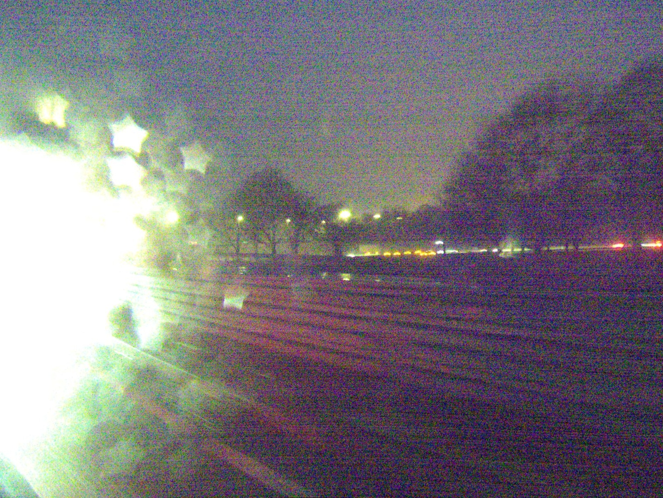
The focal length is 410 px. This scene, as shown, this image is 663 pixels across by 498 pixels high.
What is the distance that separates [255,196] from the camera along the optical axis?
2148 inches

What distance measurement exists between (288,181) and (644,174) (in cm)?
4378

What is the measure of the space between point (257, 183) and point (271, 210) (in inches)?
171

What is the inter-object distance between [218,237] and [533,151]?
151 ft

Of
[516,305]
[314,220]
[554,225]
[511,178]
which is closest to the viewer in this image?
[516,305]

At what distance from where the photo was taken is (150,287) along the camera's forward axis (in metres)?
6.43

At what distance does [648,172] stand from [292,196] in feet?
133

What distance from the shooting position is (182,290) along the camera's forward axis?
5551 millimetres

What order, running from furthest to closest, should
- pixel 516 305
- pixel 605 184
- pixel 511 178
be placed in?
pixel 511 178 > pixel 605 184 > pixel 516 305

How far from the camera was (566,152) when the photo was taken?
2281cm

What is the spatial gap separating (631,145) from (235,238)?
45122 mm

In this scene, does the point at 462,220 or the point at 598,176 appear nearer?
the point at 598,176

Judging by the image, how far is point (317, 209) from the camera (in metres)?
65.1

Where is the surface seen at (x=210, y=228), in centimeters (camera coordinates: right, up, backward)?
(-1806, 301, -6053)

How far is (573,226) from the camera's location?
88.3ft

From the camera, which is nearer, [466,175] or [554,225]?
[554,225]

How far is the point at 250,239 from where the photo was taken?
53.9 metres

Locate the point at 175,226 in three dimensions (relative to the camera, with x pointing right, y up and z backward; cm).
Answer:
(-3041, 421, -7877)

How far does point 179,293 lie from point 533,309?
14.7 feet

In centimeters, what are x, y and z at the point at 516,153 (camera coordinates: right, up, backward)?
(1049, 529, -2394)

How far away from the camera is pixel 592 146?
907 inches

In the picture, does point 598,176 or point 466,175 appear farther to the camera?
point 466,175

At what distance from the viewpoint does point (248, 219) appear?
54598 mm
